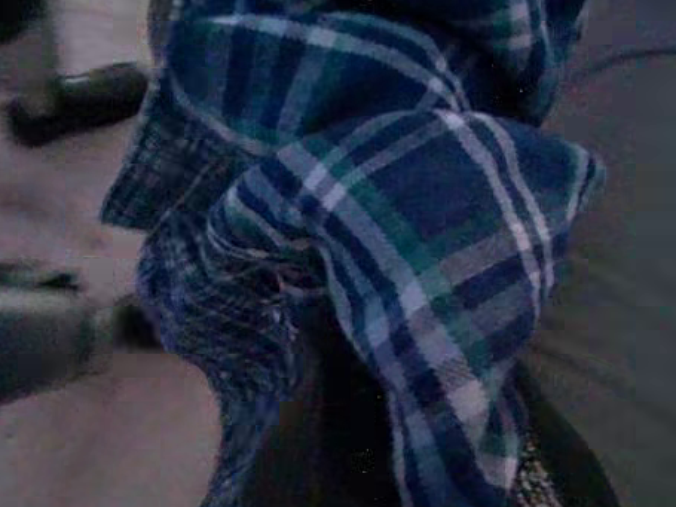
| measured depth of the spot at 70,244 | 743 millimetres. |
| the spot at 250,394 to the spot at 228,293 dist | 34 millimetres. |
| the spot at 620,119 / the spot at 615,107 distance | 13 millimetres. |
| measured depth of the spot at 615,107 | 407 millimetres. |
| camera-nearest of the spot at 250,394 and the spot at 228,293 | The spot at 228,293. |
